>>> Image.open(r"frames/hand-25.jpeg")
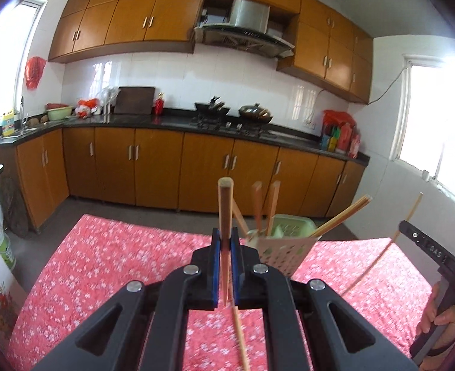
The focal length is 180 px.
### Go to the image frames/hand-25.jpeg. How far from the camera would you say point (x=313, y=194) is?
Around 1.71 metres.

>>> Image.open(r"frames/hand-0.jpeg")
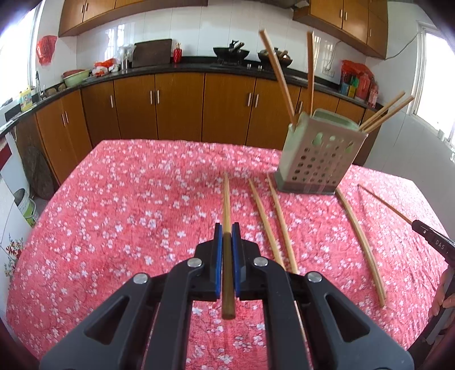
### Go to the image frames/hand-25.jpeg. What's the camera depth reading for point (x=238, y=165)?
Around 1.47 metres.

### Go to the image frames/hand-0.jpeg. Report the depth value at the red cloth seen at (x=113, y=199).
Around 0.24 metres.

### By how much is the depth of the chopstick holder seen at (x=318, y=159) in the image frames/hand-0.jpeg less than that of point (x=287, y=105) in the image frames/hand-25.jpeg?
1.61 metres.

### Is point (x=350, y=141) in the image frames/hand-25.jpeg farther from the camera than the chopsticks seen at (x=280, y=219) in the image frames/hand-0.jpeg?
Yes.

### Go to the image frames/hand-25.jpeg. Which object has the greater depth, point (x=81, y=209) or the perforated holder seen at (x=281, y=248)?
Point (x=81, y=209).

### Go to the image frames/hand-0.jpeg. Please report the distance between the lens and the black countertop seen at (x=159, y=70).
Around 1.03 metres.

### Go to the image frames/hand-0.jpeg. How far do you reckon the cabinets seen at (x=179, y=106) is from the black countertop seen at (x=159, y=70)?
Around 0.34 metres.

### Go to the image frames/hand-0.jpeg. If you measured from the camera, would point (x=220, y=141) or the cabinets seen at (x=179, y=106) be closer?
The cabinets seen at (x=179, y=106).

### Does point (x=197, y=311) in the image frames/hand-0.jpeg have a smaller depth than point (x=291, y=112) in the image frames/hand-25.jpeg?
Yes.

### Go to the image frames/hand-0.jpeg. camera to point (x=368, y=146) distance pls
Around 1.51 metres.

